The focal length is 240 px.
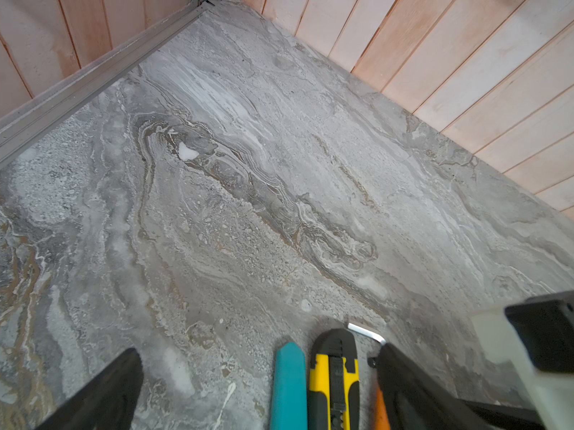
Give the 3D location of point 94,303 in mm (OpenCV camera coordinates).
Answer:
(-137, 59, 155)

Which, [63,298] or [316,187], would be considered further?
[316,187]

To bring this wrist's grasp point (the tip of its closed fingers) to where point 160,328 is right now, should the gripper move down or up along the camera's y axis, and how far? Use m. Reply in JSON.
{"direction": "down", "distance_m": 0.025}

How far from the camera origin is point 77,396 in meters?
0.062

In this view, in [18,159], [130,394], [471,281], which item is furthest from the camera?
[471,281]

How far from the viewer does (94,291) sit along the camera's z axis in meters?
0.158

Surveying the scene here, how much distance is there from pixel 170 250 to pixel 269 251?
88 millimetres

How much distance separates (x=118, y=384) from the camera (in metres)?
0.071

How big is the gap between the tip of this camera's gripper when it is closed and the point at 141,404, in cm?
11.6

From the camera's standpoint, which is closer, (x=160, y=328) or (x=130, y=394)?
(x=130, y=394)

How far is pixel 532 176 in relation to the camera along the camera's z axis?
1.687ft

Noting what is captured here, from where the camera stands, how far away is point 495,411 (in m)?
0.184

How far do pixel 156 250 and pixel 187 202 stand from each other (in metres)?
0.050

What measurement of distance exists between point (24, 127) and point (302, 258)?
0.316 metres

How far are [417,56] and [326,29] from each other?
0.506 ft

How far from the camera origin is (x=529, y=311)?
0.141m

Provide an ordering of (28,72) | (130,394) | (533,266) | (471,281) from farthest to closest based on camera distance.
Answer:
(533,266) → (471,281) → (28,72) → (130,394)

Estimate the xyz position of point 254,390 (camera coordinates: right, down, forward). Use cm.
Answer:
(-2.5, 12.3, 17.7)

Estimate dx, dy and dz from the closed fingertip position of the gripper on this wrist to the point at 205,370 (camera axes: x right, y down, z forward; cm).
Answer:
(-4.8, 5.3, 7.6)

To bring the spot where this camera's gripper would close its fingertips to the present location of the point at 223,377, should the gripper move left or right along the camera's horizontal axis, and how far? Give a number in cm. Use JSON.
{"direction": "left", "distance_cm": 3.5}

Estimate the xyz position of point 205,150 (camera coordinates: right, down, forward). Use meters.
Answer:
(-0.088, -0.064, 0.248)

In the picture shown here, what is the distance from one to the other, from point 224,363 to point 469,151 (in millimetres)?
524

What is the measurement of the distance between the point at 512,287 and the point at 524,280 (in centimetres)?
3.5

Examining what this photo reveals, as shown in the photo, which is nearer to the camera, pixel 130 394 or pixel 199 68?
pixel 130 394

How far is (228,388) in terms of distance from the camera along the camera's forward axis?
0.557 ft

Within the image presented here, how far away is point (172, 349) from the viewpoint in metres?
0.164

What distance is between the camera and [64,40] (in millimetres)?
247
